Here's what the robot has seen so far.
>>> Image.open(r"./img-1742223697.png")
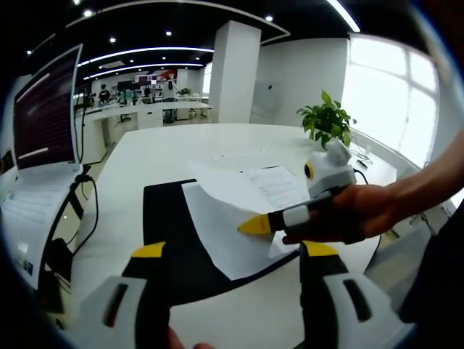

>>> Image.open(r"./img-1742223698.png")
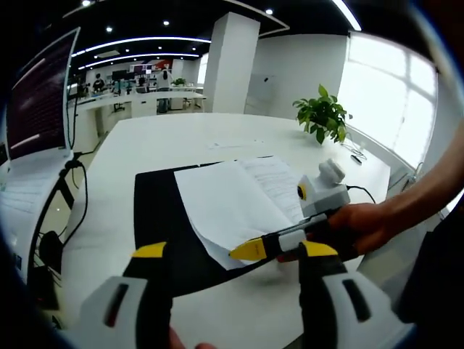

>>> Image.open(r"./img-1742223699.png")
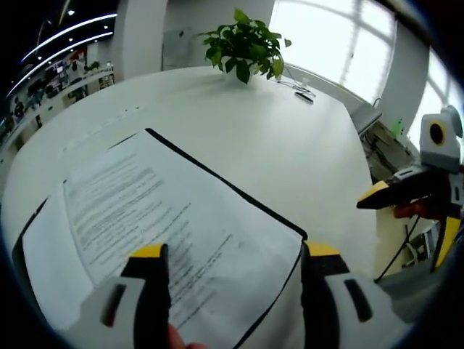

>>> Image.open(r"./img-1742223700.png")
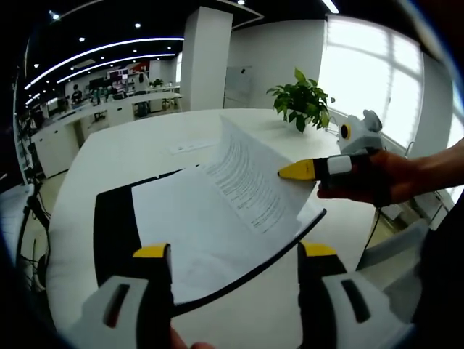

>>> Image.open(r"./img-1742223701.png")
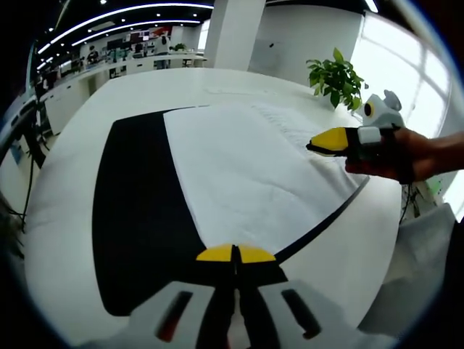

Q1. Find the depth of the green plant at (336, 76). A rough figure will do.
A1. It's roughly 0.6 m from the lens.

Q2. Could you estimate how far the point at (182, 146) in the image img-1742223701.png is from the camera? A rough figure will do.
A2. Roughly 0.2 m from the viewpoint.

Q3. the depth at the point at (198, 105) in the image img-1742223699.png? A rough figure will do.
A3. 0.4 m, roughly.

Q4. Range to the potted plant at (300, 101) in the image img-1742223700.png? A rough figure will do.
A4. About 0.7 m.

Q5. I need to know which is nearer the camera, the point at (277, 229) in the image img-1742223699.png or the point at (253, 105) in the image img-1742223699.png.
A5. The point at (277, 229) in the image img-1742223699.png is closer to the camera.

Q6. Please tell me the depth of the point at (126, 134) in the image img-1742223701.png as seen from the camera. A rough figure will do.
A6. About 0.2 m.

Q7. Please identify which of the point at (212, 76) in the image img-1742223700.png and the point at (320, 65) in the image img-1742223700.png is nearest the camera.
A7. That would be the point at (320, 65) in the image img-1742223700.png.

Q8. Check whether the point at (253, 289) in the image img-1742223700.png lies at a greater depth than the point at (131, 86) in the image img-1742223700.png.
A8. no

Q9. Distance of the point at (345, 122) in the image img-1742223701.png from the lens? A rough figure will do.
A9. Looks like 0.6 m.

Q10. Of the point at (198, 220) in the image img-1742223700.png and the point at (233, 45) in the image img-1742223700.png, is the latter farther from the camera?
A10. yes

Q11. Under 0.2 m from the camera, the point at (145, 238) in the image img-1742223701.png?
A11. yes

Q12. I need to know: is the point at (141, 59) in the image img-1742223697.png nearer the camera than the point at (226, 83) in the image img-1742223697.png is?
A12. no

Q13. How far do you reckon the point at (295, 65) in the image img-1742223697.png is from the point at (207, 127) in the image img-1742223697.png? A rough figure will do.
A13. I'd say 2.7 m.

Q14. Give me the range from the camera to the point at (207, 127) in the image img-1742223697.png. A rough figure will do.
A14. 1.0 m.

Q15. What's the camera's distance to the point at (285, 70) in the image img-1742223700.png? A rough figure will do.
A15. 2.2 m or so.

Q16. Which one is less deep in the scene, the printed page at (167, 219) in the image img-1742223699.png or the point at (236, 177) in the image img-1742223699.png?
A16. the printed page at (167, 219) in the image img-1742223699.png

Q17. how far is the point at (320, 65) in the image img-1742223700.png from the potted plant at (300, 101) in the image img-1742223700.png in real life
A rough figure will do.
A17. About 1.9 m apart.

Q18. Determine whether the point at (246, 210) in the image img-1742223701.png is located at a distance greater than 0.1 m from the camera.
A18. yes

